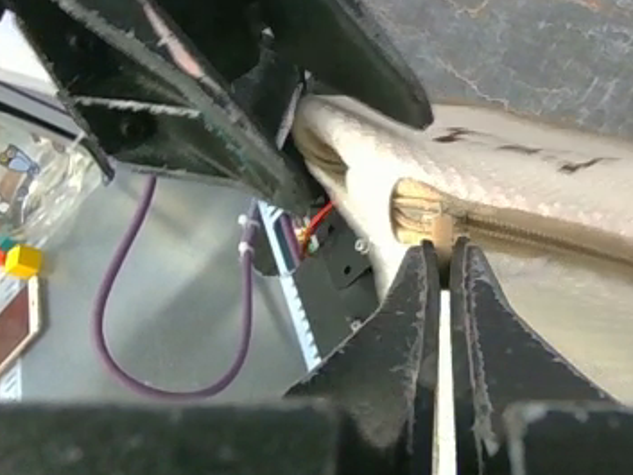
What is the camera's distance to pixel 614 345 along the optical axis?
0.155 m

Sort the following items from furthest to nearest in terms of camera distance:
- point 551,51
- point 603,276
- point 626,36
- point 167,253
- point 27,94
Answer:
point 27,94 → point 167,253 → point 551,51 → point 626,36 → point 603,276

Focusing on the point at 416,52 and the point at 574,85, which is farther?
the point at 416,52

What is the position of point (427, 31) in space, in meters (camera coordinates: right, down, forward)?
(0.084, -0.155, 0.570)

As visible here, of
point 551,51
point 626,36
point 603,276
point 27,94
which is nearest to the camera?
point 603,276

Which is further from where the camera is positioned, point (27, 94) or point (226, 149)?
point (27, 94)

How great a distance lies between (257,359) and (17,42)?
0.263 metres

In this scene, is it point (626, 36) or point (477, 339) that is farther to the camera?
point (626, 36)

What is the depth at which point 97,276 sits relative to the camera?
2.621 feet

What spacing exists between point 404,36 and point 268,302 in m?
0.226

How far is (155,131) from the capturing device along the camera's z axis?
234 mm

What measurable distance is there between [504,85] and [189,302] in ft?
1.059

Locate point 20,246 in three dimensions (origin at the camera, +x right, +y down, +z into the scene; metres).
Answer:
(-0.305, 0.007, 0.890)

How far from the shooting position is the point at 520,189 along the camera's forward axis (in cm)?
15.2

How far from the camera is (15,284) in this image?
90.6cm

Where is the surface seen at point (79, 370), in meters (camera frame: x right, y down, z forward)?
(-0.208, 0.118, 0.761)

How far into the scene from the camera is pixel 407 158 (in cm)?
17.3

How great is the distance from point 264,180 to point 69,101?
2.60 inches

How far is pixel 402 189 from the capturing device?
17.1cm

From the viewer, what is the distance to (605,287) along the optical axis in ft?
0.481

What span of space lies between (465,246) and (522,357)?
0.050 meters

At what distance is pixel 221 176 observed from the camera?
0.218 metres

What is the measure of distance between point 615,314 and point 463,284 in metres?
0.049
